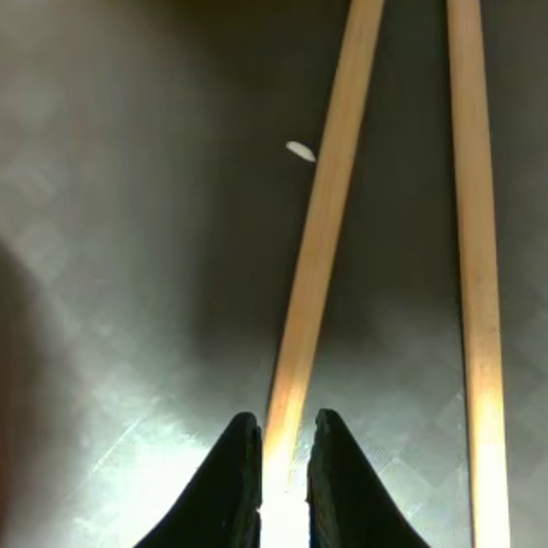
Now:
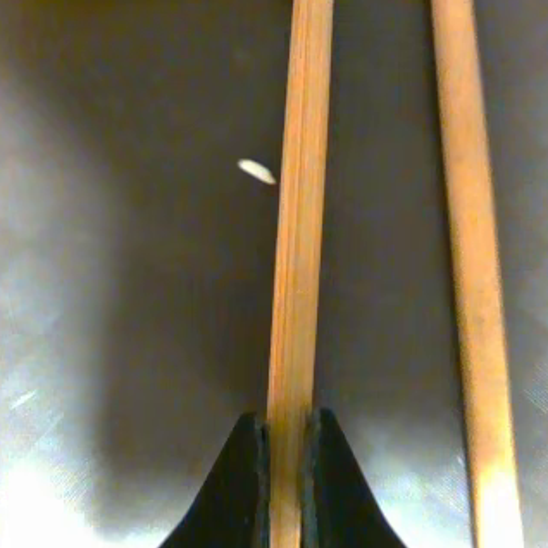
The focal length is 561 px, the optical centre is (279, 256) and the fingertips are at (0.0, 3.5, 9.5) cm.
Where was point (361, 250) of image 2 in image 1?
[383, 220]
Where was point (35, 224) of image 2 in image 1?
[120, 193]
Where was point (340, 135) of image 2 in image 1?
[372, 125]
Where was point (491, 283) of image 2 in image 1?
[489, 249]
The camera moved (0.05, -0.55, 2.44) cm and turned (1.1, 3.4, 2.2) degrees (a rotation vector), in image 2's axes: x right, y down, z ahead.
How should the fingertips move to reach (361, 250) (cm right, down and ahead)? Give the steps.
In image 1: (383, 220)
Lens distortion: small
Without the rotation = (383, 220) rotated by (-1.1, -3.4, -2.2) degrees = (348, 228)
Parallax in y = 228 - 250 = -22 px
Pixels from centre = 228 - 256 = -28 px
Depth = (focal length * move down - pixels from centre * move ahead) / parallax = (561 * (-0.55) - (-28) * 2.44) / (-22) = (-308.55 - (-68.32)) / (-22) = -240.23 / (-22) = 10.9 cm
Right of the camera = (x - centre x) * depth / focal length = (361 - 279) * 10.9 / 561 = 1.6 cm
Down from the camera = (y - centre y) * depth / focal length = (250 - 256) * 10.9 / 561 = -0.1 cm
From the fingertips = (right, down, depth) - fingertips = (1.6, -0.1, 10.9) - (0.0, 3.5, 9.5) = (1.6, -3.6, 1.4) cm
Between the fingers? no
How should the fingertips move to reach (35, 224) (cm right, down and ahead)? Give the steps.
In image 1: (120, 193)
Lens distortion: small
Without the rotation = (120, 193) rotated by (-1.1, -3.4, -2.2) degrees = (82, 210)
Parallax in x = 82 - 35 = 47 px
Pixels from centre = 82 - 279 = -197 px
Depth = (focal length * move right - pixels from centre * move ahead) / parallax = (561 * 0.05 - (-197) * 2.44) / 47 = (28.05 - (-480.68)) / 47 = 508.73 / 47 = 10.8 cm
Right of the camera = (x - centre x) * depth / focal length = (35 - 279) * 10.8 / 561 = -4.7 cm
Down from the camera = (y - centre y) * depth / focal length = (224 - 256) * 10.8 / 561 = -0.6 cm
From the fingertips = (right, down, depth) - fingertips = (-4.7, -0.6, 10.8) - (0.0, 3.5, 9.5) = (-4.7, -4.1, 1.3) cm
Between the fingers? no
